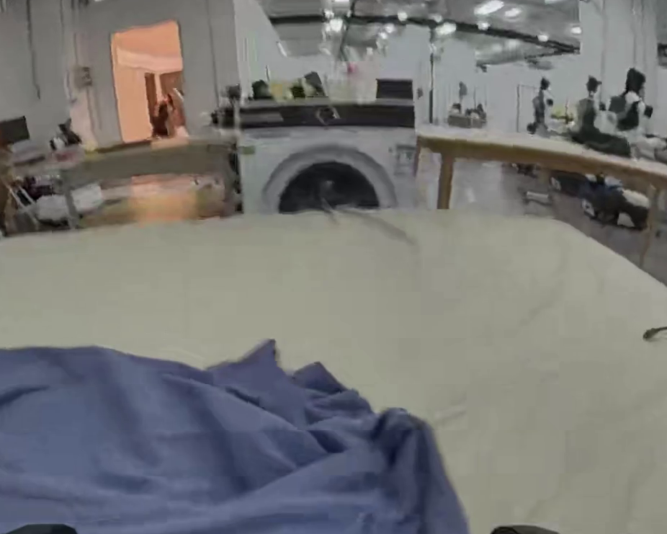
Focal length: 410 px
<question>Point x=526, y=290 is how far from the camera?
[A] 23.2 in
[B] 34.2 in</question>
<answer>A</answer>
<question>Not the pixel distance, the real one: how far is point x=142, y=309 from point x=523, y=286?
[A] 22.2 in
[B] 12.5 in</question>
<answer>A</answer>
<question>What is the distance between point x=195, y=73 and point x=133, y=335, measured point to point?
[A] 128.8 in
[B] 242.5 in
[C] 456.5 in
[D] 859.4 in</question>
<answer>B</answer>
